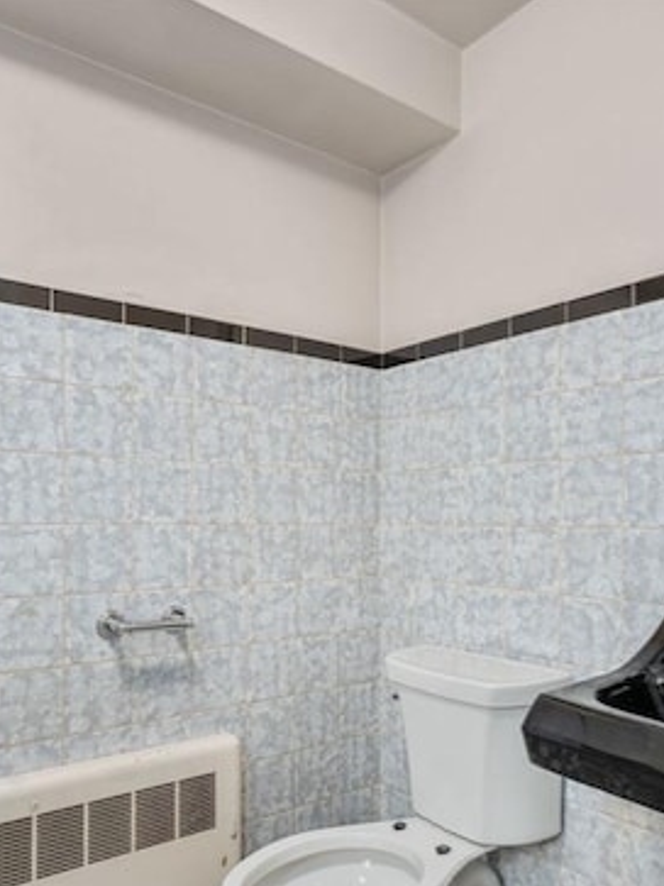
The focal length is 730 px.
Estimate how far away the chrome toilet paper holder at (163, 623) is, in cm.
170.8
